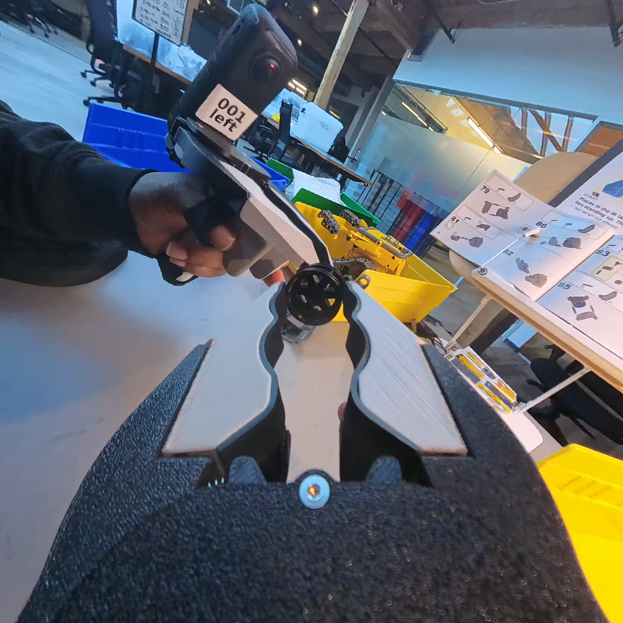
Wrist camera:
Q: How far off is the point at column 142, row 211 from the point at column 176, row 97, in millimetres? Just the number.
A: 2932
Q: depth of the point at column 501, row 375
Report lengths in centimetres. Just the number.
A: 248.2
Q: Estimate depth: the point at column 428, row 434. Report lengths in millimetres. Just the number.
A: 65
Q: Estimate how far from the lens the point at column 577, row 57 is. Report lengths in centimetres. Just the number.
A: 304.8
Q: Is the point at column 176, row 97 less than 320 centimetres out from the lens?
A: Yes.
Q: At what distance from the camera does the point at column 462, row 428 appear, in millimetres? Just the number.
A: 66
